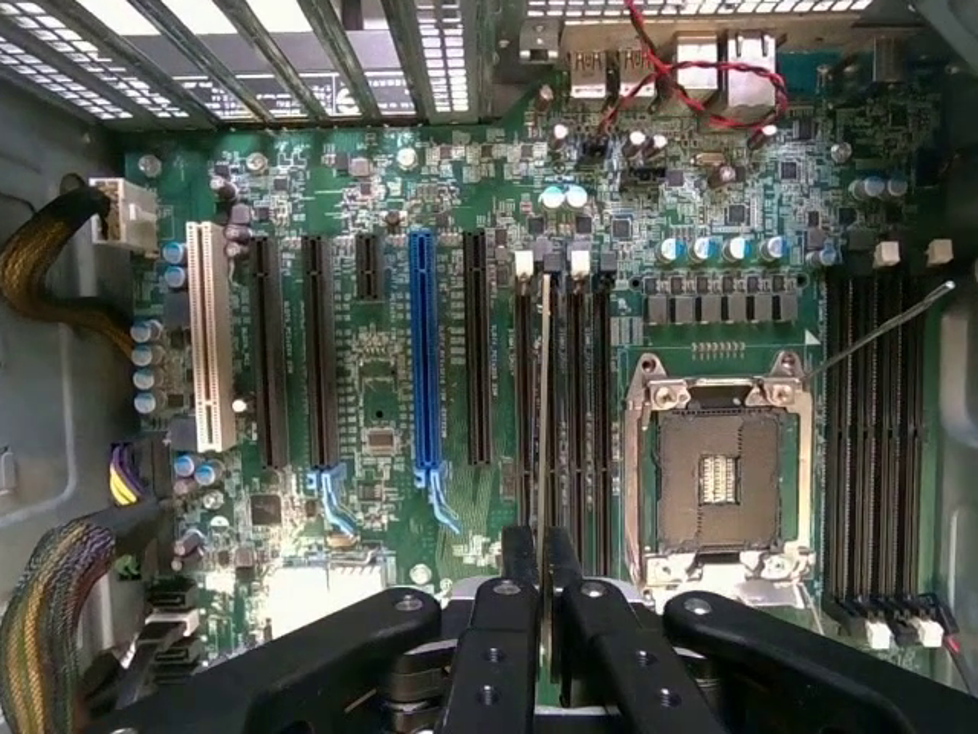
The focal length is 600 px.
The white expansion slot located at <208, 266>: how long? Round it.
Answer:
8 centimetres
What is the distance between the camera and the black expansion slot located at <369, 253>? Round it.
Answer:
23 centimetres
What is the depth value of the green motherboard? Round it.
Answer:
24 centimetres
